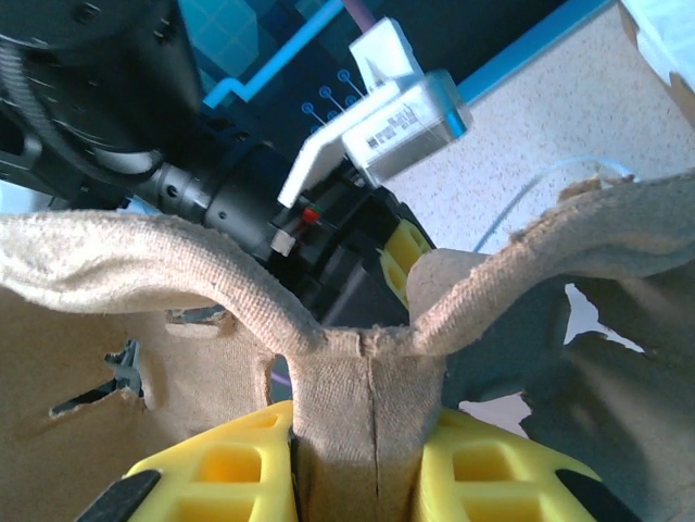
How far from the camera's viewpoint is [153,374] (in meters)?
0.11

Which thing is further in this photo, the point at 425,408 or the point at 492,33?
the point at 492,33

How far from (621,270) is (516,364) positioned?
0.125 feet

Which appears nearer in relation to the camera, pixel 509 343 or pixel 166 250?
pixel 166 250

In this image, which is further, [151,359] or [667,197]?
[151,359]

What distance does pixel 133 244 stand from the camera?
0.212 ft

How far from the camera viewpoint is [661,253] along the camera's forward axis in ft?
0.24

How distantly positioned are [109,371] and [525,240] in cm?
10.4

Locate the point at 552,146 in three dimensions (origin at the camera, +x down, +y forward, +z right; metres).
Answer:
(-0.140, 0.496, 0.238)

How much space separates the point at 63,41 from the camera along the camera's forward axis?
0.388ft

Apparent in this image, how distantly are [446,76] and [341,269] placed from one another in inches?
3.17

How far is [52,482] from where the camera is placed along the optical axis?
0.10m

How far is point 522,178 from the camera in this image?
1.651 feet

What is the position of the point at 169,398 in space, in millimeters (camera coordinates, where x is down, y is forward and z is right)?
(35, 112, -47)

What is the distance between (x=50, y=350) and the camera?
98mm

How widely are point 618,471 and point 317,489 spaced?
7.0cm

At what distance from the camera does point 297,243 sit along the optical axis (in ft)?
0.55

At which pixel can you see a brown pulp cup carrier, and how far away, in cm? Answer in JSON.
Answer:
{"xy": [369, 392], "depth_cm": 6.3}
